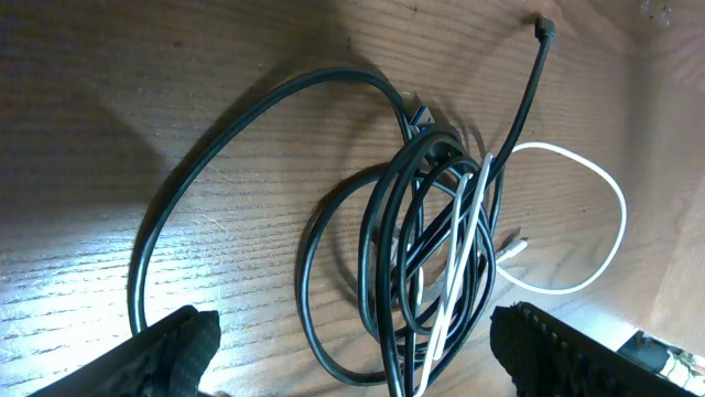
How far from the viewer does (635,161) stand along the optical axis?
1.335ft

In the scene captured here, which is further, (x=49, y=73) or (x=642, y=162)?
(x=642, y=162)

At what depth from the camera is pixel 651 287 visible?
68.3 cm

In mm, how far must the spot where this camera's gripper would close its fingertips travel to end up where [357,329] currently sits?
106

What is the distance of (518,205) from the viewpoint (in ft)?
0.874

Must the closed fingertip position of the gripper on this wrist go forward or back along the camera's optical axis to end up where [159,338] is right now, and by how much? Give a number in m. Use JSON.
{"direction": "back", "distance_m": 0.023}

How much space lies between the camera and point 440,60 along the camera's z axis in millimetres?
175

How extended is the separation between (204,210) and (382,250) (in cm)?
7.1

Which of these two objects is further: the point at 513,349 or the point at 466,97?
the point at 466,97

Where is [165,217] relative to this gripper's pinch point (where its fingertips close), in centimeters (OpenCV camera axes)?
(-6.2, -2.8, 2.2)

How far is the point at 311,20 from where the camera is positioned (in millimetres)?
130

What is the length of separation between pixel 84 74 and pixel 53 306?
6.9 cm

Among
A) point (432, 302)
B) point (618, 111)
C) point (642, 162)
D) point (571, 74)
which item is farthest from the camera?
point (642, 162)

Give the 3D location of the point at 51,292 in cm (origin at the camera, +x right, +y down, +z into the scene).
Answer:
(-9.0, 2.8, 10.5)

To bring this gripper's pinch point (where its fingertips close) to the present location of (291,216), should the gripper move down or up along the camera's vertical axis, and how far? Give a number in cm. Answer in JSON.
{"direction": "up", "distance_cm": 2.6}

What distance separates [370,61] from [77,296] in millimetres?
134

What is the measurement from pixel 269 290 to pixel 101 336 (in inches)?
2.33

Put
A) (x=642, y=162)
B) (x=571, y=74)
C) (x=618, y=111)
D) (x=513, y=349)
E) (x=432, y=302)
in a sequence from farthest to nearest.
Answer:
(x=642, y=162), (x=618, y=111), (x=571, y=74), (x=432, y=302), (x=513, y=349)

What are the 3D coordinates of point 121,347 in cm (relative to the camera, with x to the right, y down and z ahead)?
(-4.4, 2.8, 6.6)

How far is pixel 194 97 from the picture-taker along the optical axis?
11.4cm

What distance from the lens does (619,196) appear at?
40.5 centimetres

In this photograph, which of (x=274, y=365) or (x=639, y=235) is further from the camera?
(x=639, y=235)

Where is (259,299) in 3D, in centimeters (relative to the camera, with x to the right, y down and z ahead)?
(-4.0, 4.2, 15.0)

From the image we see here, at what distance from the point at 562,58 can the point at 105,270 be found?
28.5 cm

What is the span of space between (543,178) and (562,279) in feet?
0.494

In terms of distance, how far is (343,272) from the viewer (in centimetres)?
17.6

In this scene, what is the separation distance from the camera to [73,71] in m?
0.094
